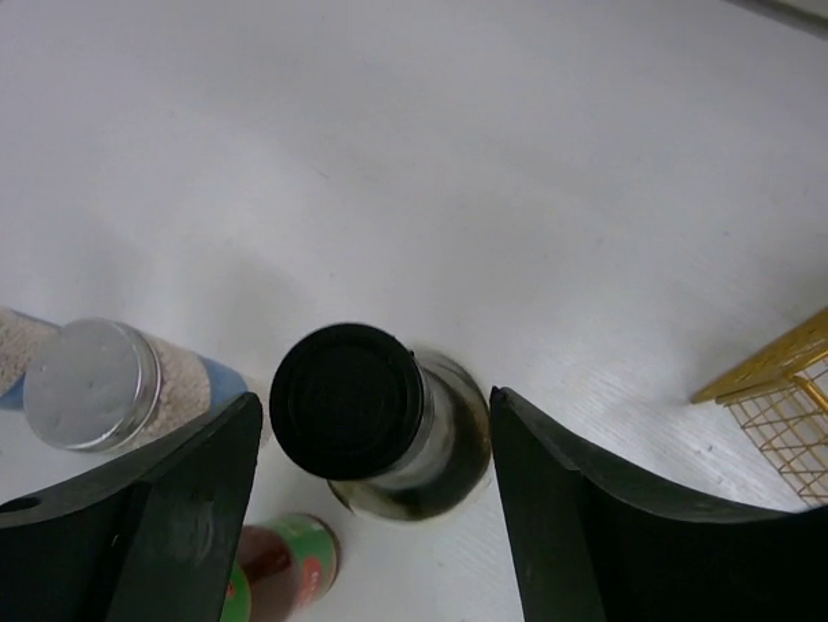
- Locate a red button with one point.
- not found
- Find a black-capped bottle. Give the pixel, then the depth in metres.
- (347, 399), 0.10 m
